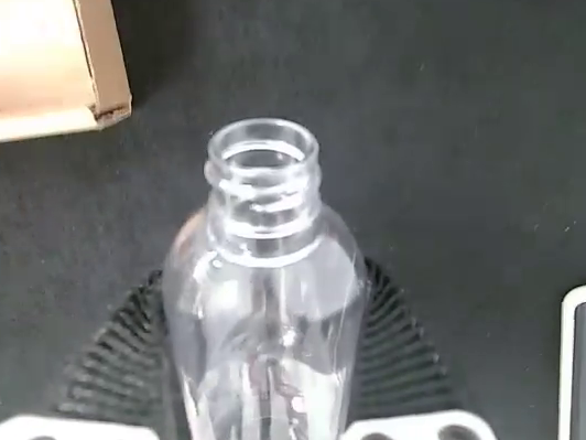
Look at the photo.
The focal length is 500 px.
Report the depth value at the surface at column 111, row 0. Give it in cm. Number only. 20.1
Report the depth value at the surface at column 579, row 362. Give it in cm. Number only. 26.5
Report the depth value at the surface at column 468, row 122. Give it in cm. Number only. 22.5
Report the depth value at the surface at column 360, row 436. Give it in cm. Number only. 7.8
